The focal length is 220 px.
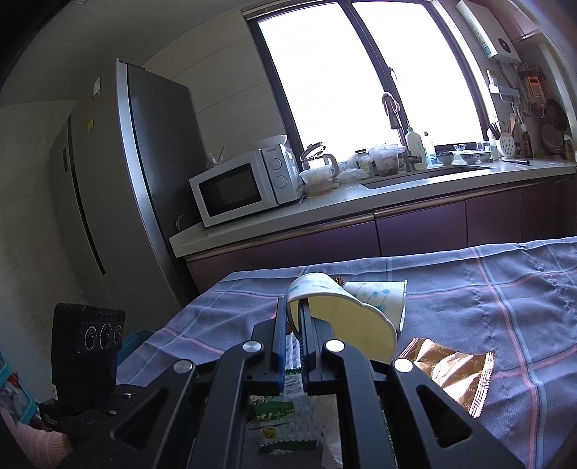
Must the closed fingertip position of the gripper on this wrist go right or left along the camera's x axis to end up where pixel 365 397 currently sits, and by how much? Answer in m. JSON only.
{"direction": "right", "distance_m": 0.020}

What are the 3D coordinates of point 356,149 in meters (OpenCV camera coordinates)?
(0.390, -0.593, 1.180)

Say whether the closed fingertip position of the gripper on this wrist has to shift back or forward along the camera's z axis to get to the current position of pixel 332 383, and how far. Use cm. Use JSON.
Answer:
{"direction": "back", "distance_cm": 6.7}

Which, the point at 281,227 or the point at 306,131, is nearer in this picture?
the point at 281,227

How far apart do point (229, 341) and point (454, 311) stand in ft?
1.047

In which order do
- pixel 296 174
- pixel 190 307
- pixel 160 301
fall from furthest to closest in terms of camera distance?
pixel 296 174 > pixel 160 301 > pixel 190 307

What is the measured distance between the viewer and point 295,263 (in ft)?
2.421

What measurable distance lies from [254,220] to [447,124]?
1383 millimetres

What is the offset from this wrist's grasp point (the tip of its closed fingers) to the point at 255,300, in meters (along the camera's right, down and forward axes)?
(-0.068, 0.059, 0.281)

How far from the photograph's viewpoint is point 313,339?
82 millimetres

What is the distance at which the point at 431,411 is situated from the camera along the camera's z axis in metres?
0.045

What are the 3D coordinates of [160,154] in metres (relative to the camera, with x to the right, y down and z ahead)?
(-0.589, -0.432, 0.816)

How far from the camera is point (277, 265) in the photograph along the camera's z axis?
29.66 inches

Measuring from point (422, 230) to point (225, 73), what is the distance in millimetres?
1378

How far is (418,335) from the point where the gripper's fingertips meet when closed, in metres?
0.180

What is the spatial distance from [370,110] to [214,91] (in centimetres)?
97.1

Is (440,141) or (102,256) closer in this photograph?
(102,256)

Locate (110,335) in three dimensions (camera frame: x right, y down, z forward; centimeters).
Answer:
(-13.2, 6.3, 11.3)

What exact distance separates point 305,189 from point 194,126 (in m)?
0.829

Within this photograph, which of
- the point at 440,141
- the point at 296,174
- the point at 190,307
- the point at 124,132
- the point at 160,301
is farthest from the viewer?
the point at 440,141

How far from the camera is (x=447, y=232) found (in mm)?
604

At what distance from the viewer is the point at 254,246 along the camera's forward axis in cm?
74.5

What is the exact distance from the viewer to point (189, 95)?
3.524 feet

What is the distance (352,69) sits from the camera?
3.279ft

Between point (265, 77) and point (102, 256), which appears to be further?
point (265, 77)

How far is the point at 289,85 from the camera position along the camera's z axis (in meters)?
1.108

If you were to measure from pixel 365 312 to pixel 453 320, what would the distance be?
17.2 cm
